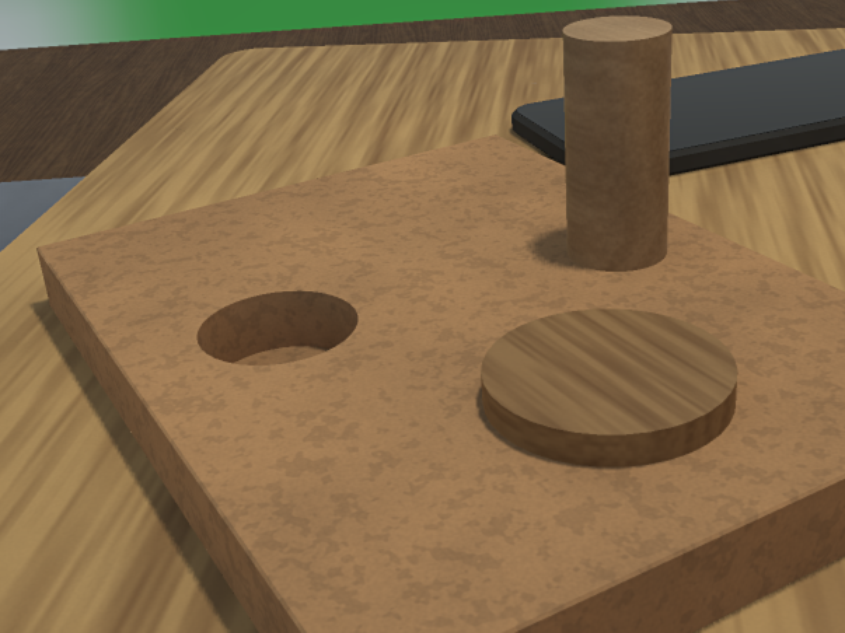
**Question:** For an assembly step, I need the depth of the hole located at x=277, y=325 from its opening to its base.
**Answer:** approximately 1.5 cm

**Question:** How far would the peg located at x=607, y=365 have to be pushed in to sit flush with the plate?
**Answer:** approximately 0.7 cm

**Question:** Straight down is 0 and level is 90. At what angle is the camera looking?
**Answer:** approximately 63 deg

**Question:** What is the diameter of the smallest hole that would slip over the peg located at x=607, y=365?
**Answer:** approximately 4.7 cm

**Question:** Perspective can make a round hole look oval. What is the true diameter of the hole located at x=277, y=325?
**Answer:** approximately 3.5 cm

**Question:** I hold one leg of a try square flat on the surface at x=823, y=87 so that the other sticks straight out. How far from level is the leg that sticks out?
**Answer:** approximately 90 deg

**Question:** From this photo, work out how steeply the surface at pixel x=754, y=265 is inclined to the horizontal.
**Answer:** approximately 0 deg

